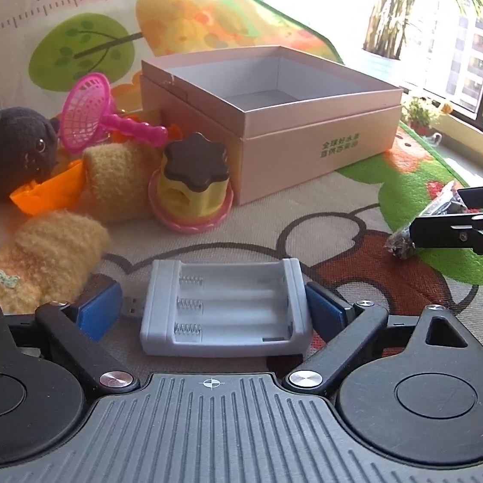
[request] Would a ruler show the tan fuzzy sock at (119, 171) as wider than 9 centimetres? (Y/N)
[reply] N
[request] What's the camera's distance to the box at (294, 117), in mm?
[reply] 201 millimetres
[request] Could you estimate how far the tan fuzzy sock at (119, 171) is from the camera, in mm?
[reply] 204 millimetres
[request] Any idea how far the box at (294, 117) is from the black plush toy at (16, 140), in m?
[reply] 0.198 metres
